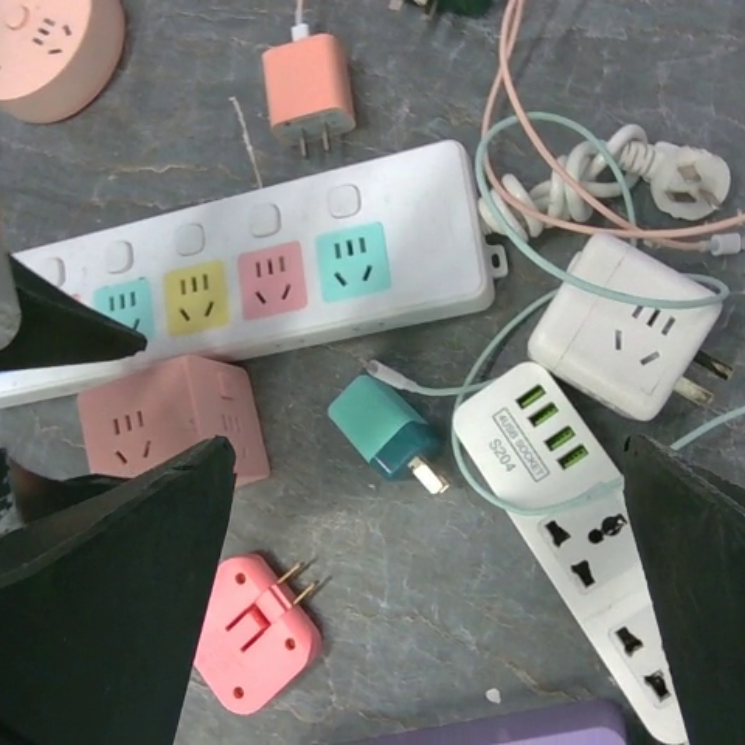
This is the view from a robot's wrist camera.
Determine which of the teal charger at [388, 427] and the orange charger at [308, 86] is farther from the gripper's fingertips and name it. the orange charger
Is moving the gripper left a move toward the white cube adapter? (yes/no) no
If the white USB strip stays put, must the gripper move to the right to align with it? (yes/no) yes
The orange charger at [308, 86] remains still. In the picture, must the white USB strip travel down or up to get to it? up
As the frame is displayed, does the white cube adapter sit down or up from the white USB strip? up
